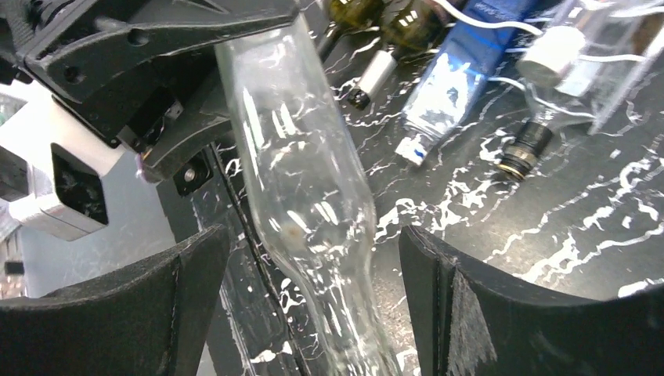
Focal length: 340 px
Ignoring sideways offset, the wine bottle at <351, 21> is ahead of the fingertips along the tool axis by 14.8 in.
With the gripper as reference, the wine bottle at <351, 21> sits to the right.
